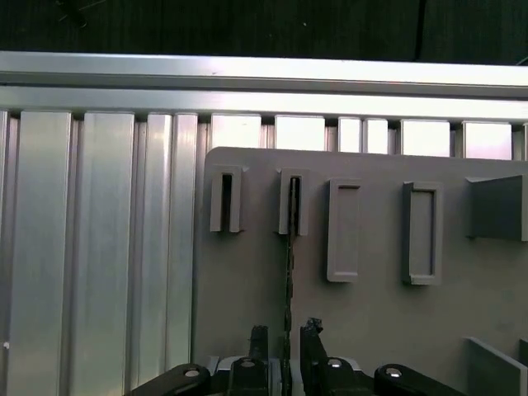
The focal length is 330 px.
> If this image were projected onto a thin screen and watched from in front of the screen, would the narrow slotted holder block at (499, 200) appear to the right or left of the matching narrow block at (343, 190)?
right
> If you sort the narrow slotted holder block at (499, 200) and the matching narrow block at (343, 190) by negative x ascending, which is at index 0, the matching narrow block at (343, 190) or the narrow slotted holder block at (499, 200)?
the narrow slotted holder block
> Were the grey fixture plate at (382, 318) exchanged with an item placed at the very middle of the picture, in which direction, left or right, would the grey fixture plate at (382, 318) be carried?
left
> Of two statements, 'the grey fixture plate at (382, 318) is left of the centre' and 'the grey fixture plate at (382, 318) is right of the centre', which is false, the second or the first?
the first
